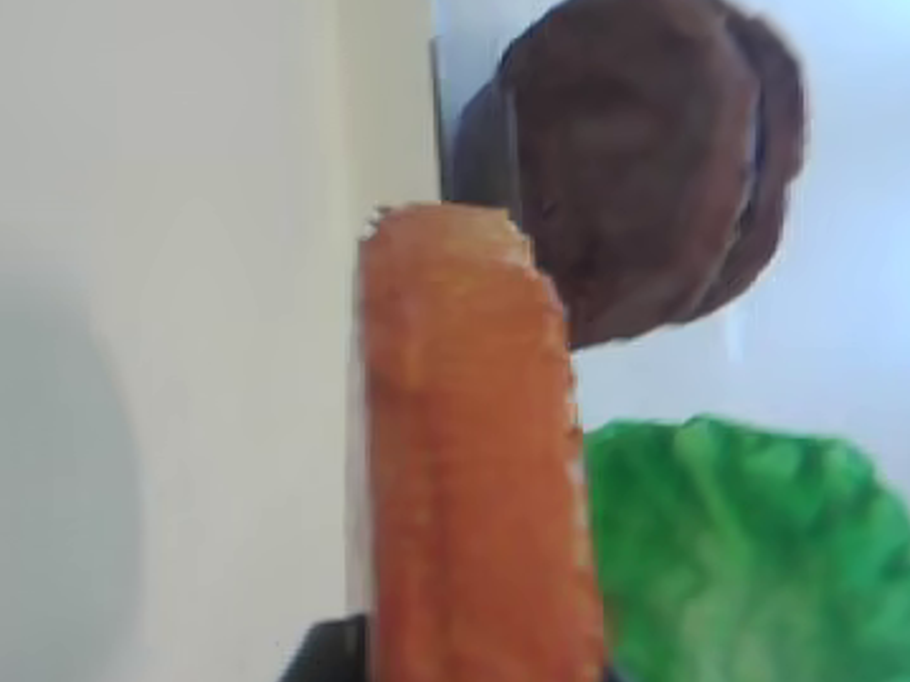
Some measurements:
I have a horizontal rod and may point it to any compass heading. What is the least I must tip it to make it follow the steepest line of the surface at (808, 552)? 82°
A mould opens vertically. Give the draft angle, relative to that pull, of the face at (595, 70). 3°
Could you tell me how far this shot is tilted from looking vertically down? 50°
